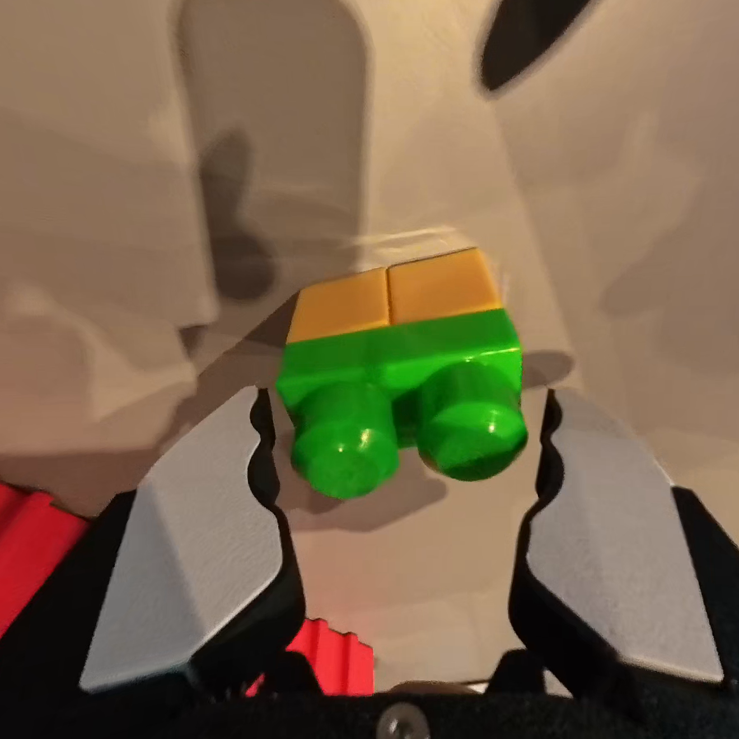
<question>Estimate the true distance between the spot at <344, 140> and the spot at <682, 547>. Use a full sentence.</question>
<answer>The estimated distance from the spot at <682, 547> to the spot at <344, 140> is 134mm.</answer>
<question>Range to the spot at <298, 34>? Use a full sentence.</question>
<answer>From the viewpoint of this photo, the spot at <298, 34> is 128mm away.</answer>
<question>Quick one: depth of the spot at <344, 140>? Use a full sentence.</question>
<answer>The spot at <344, 140> is at a depth of 140mm.</answer>
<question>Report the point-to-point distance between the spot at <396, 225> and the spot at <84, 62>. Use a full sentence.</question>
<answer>As the crow flies, the spot at <396, 225> to the spot at <84, 62> is 90mm.</answer>
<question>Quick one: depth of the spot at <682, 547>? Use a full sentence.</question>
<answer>The camera is separated from the spot at <682, 547> by 68mm.</answer>
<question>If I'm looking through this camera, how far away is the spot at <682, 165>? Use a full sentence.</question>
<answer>The z-distance from the camera to the spot at <682, 165> is 137mm.</answer>
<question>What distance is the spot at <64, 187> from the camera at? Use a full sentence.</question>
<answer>The spot at <64, 187> lies at roughly 153mm from the camera.</answer>
